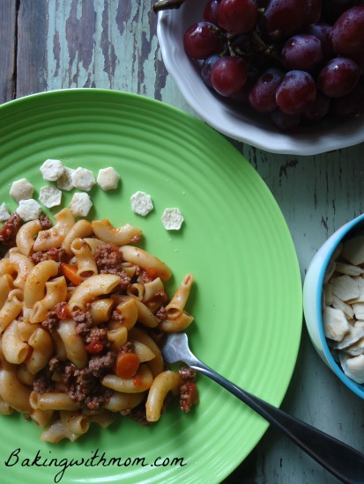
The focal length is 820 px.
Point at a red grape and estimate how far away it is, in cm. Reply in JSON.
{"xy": [265, 91], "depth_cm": 46.5}
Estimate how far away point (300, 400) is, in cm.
51.5
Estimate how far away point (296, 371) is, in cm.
51.6
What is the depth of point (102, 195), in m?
0.52
